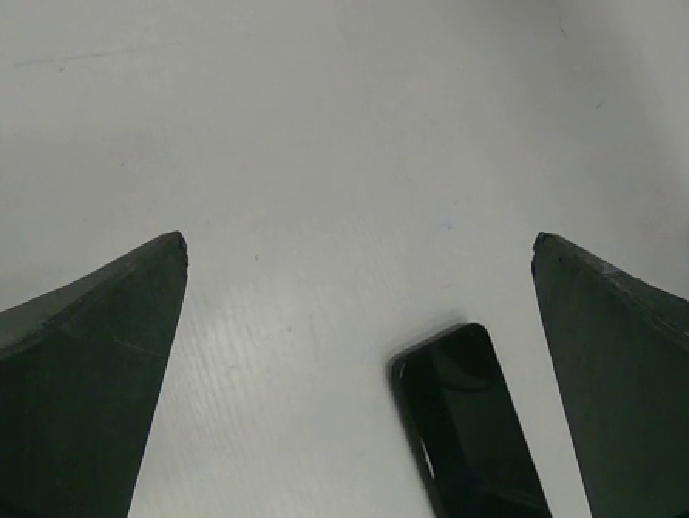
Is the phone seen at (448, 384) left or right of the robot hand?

right

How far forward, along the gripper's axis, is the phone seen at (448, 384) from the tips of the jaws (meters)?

0.043

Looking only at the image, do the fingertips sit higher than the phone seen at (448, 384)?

yes

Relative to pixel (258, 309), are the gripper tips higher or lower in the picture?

higher

